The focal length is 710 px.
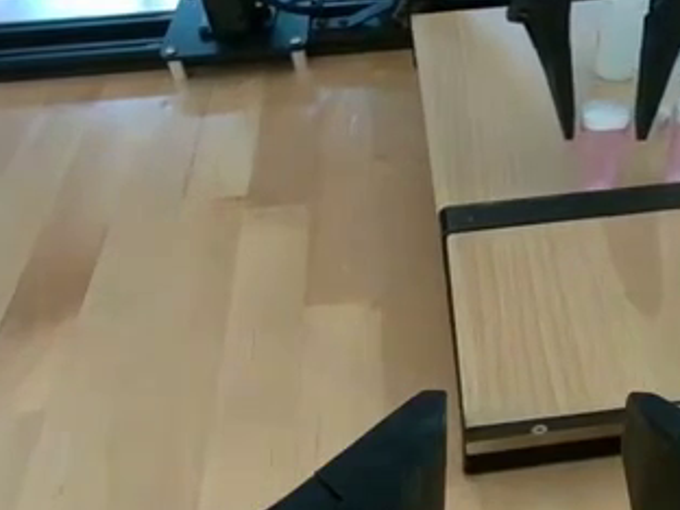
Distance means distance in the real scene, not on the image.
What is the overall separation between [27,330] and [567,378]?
335mm

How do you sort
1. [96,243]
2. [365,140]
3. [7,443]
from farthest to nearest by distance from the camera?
[365,140] > [96,243] > [7,443]

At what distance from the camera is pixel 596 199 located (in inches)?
8.43

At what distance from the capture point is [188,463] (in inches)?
15.17

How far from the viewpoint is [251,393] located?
16.22 inches

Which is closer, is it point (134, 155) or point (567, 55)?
point (567, 55)

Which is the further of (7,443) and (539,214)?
(7,443)

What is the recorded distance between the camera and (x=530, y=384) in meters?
0.328

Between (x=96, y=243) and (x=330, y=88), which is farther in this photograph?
(x=330, y=88)

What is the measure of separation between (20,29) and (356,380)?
0.547 meters

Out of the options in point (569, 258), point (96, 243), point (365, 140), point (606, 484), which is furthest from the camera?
point (365, 140)

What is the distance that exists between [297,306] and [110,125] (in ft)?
0.924

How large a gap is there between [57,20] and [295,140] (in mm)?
320

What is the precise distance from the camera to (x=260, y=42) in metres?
0.666

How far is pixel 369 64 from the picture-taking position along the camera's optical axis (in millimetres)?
662

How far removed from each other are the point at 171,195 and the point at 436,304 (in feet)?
0.755

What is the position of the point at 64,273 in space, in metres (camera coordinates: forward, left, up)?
(0.511, 0.179, -0.014)

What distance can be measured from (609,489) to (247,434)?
0.636ft

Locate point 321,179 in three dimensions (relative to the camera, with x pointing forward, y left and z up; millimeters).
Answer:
(546, 11, 55)

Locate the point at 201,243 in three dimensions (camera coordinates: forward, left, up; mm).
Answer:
(513, 92, 7)

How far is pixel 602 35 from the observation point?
0.493 meters

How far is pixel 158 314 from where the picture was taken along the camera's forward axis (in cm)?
47.0

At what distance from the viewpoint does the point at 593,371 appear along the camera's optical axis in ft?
1.071
